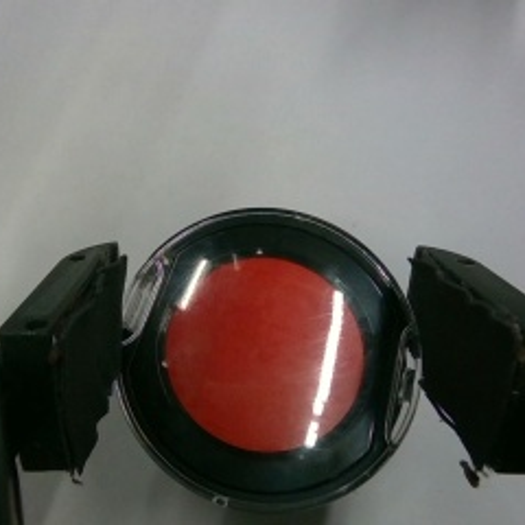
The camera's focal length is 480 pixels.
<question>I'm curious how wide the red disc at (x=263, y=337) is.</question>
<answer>3.3cm</answer>
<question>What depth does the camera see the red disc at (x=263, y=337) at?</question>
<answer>8.1cm</answer>
